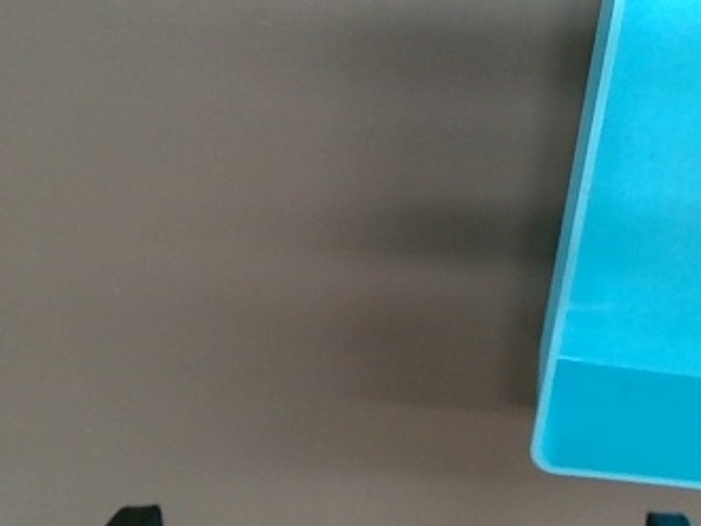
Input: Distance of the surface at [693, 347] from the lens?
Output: 47.9 cm
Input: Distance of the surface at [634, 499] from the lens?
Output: 52.9 cm
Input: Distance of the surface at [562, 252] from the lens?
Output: 41.4 cm
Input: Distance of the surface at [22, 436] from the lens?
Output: 58.4 cm
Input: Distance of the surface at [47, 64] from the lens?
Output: 47.7 cm
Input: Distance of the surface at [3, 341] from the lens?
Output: 55.5 cm
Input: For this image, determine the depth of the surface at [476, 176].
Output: 46.1 cm
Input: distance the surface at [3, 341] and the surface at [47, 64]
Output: 18.6 cm
